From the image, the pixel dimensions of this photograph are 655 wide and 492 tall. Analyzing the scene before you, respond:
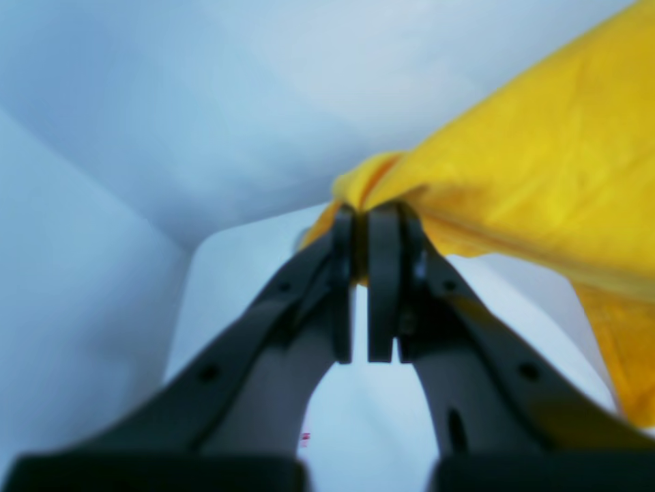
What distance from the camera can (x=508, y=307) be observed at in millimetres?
399

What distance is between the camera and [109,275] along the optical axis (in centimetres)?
65.6

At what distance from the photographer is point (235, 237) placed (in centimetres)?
73.4

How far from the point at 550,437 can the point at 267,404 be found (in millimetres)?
48

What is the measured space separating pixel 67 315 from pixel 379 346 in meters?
0.639

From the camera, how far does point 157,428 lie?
0.055 metres

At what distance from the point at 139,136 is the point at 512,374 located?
64.0 centimetres

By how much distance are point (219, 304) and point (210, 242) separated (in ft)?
0.540

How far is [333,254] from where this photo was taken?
9.4cm

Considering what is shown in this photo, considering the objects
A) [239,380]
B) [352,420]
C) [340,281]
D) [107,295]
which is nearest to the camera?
[239,380]

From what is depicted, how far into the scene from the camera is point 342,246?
9.5cm

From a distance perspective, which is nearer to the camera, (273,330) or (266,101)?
(273,330)

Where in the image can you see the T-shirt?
(611, 171)

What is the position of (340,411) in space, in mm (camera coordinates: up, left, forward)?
(-196, -16, 438)

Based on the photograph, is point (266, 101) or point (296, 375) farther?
point (266, 101)

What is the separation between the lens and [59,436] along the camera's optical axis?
55.0 centimetres

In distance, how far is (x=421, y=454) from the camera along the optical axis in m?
0.368

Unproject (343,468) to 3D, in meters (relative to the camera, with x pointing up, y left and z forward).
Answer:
(-0.241, -0.018, 0.399)
